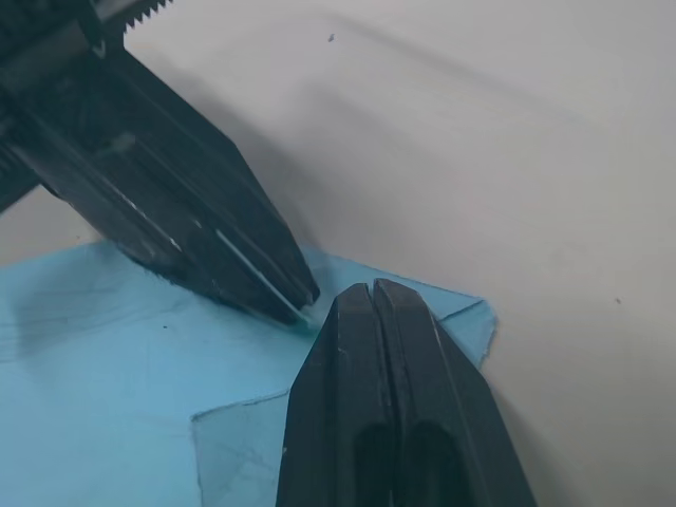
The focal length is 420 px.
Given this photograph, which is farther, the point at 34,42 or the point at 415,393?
the point at 34,42

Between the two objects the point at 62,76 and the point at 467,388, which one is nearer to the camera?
the point at 467,388

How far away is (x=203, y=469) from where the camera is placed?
84 mm

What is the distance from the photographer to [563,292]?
3.75 inches

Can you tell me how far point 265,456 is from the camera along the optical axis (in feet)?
0.27

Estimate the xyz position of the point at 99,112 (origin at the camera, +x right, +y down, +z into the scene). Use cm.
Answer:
(-5.3, -3.1, 9.1)

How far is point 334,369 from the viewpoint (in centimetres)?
6.6

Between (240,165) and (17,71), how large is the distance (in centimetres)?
4.9

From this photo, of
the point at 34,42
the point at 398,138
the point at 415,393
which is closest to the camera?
the point at 415,393

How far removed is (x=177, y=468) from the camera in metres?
0.09

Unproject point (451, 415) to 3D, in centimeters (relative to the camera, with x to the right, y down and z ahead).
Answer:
(1.6, 2.3, 5.8)

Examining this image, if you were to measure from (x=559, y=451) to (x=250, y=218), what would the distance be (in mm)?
77

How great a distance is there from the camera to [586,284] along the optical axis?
0.10 meters

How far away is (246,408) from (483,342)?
0.177 ft

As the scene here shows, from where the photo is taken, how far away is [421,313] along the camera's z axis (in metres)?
0.07

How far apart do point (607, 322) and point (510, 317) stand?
0.02 metres

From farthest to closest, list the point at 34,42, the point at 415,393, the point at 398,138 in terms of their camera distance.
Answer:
1. the point at 398,138
2. the point at 34,42
3. the point at 415,393

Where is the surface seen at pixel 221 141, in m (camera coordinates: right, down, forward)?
(-0.026, -0.025, 0.093)

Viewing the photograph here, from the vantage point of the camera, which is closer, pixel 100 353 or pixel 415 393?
pixel 415 393

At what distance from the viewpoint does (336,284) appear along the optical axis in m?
0.11

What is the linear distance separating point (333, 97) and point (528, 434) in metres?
0.12

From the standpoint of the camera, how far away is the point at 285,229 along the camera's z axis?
0.09 m

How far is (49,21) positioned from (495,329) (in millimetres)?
118
